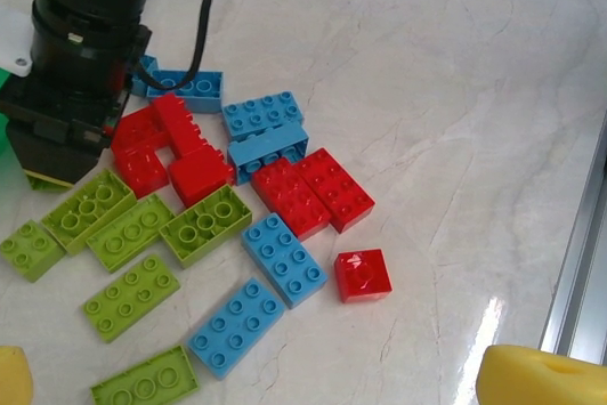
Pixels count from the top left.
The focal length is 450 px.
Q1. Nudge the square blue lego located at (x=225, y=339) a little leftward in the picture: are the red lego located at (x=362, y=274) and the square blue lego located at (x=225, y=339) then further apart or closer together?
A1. further apart

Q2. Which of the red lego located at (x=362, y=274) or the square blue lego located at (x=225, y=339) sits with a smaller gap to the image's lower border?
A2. the square blue lego

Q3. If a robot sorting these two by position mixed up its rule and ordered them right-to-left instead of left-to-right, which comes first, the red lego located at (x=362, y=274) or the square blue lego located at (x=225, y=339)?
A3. the red lego

